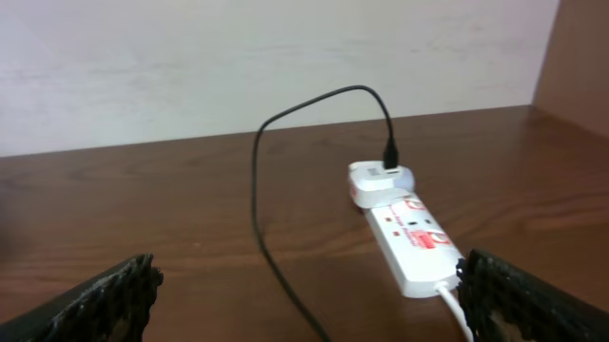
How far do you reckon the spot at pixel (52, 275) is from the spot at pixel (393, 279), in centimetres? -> around 36 centimetres
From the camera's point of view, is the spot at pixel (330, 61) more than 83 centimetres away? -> nope
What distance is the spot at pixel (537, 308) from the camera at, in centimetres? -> around 6 centimetres
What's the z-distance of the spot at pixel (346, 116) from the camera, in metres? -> around 0.62 metres
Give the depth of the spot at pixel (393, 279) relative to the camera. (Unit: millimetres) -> around 288 millimetres
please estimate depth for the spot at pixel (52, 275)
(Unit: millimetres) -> around 328 millimetres
